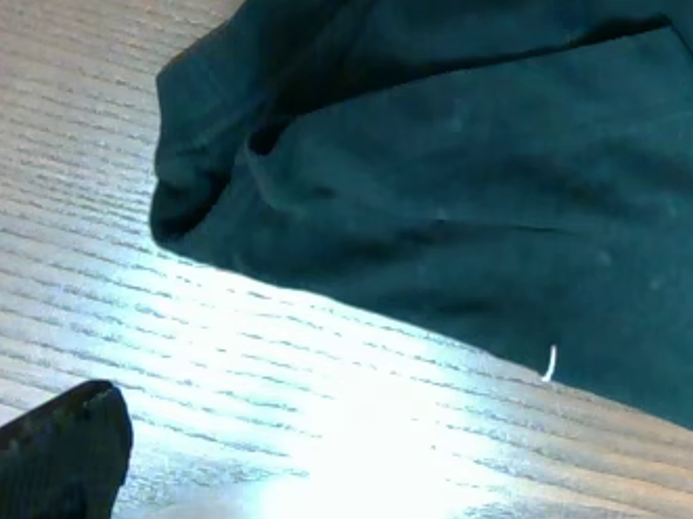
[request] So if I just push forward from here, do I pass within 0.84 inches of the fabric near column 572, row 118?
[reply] No.
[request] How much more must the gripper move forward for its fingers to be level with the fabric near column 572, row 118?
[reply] 126 millimeters.
